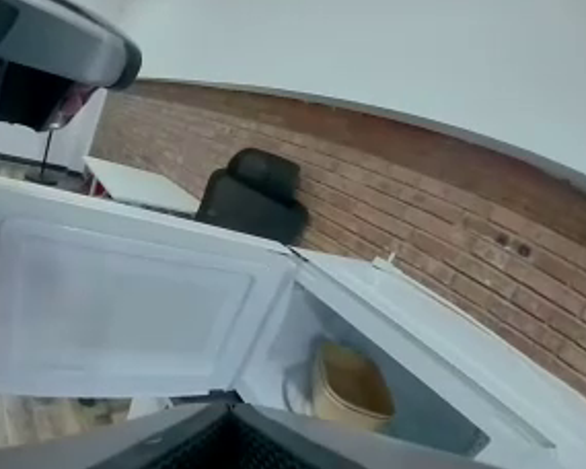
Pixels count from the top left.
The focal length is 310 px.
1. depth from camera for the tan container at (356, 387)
50.5 centimeters
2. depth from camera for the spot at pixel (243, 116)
157.8 centimeters
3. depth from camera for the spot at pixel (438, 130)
92.4 centimeters
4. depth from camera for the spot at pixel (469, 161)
92.6 centimeters
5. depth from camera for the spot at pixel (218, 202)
135.0 centimeters
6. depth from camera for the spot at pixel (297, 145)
134.2 centimeters
